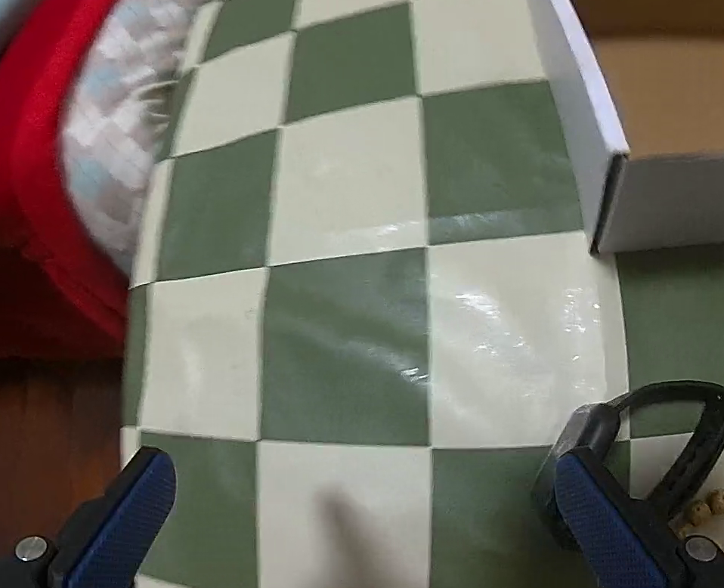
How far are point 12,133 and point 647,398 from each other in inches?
17.68

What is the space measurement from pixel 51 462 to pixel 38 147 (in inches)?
35.50

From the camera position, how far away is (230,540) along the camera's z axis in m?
0.181

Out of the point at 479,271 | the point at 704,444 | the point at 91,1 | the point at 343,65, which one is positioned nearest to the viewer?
the point at 704,444

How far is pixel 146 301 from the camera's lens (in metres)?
0.235

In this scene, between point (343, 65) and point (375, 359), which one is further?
point (343, 65)

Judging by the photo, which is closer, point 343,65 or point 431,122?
point 431,122

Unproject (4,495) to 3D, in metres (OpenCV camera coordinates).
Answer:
(-0.985, 0.539, 0.902)

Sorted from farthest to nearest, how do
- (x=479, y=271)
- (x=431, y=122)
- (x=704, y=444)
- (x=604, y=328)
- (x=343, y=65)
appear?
(x=343, y=65) > (x=431, y=122) > (x=479, y=271) > (x=604, y=328) > (x=704, y=444)

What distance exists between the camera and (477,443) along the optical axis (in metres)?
0.159

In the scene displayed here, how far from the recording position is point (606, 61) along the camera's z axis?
17.5 centimetres

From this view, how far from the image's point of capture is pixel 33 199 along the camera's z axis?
28.6cm

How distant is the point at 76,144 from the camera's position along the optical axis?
0.937ft

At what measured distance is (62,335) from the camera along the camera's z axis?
0.499 meters

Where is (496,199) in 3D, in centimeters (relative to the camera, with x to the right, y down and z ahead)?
(5.5, -3.9, 18.1)

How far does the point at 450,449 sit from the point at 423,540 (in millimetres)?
37

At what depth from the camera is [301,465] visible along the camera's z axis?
0.180 meters

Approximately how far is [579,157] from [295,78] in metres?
0.165

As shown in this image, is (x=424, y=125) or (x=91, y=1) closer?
(x=424, y=125)

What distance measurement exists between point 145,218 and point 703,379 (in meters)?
0.291

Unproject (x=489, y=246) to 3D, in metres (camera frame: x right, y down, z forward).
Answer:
(0.050, -0.019, 0.177)

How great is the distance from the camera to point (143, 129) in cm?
29.7

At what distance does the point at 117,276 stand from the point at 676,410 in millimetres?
387
